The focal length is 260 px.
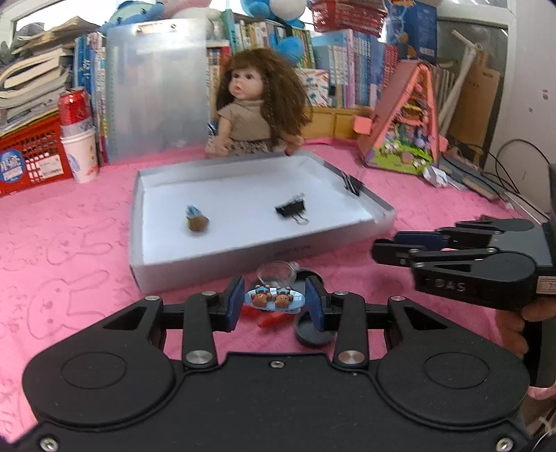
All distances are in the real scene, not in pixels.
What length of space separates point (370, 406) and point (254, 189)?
0.36m

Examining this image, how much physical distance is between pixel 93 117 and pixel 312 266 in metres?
0.51

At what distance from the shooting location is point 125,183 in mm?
400

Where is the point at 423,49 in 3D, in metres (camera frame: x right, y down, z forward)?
(0.461, -0.536, 0.589)

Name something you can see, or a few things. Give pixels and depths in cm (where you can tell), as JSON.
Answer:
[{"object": "pink desk", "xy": [70, 243], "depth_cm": 25.2}, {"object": "white box", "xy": [378, 222], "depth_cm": 29.1}, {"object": "black cap", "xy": [314, 333]}]

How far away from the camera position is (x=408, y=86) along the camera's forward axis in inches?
16.11

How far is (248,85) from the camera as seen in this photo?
16.74 inches

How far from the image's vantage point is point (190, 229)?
0.944 ft

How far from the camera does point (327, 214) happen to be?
1.120 ft

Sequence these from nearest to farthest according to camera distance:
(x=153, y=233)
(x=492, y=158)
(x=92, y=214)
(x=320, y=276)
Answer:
(x=320, y=276) < (x=153, y=233) < (x=92, y=214) < (x=492, y=158)

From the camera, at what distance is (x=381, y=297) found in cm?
22.8

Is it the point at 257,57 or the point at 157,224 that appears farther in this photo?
the point at 257,57

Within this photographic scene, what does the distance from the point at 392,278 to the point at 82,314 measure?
309 millimetres

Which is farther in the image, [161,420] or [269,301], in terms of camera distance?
[269,301]

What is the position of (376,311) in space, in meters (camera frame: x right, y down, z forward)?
(0.039, 0.036, 0.091)

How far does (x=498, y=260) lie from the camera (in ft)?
0.41

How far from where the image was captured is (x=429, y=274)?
14.8 centimetres

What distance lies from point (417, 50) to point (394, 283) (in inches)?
29.76
